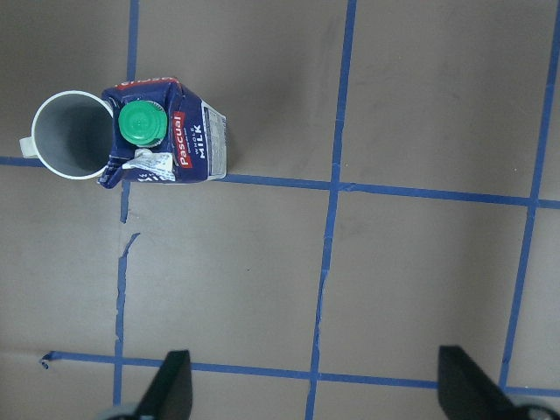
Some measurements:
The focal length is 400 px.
How far ahead of the fingertips, in the direction they point, is the cup at x=67, y=135?
a) 0.478 metres
b) 0.160 metres
c) 0.276 metres
c) 0.276 metres
Shift the hand to face the milk at x=162, y=141: how much over and up or down?
a) 0.096 metres to the left and 0.095 metres up
b) 0.096 metres to the right and 0.095 metres down
c) 0.096 metres to the right and 0.095 metres up
d) 0.096 metres to the left and 0.095 metres down
a) 0.096 metres to the left and 0.095 metres up
What direction, left or right, puts the gripper in line with the cup at x=67, y=135?
a) right
b) left
b) left
In the gripper's own coordinates, how far up or down is the cup at x=67, y=135 from its approach axis?
a) 0.112 metres down
b) 0.112 metres up
b) 0.112 metres up
Looking down the gripper's axis, how far ahead of the tips is the milk at x=162, y=141?
a) 0.133 metres
b) 0.086 metres
c) 0.314 metres
d) 0.204 metres
a) 0.133 metres
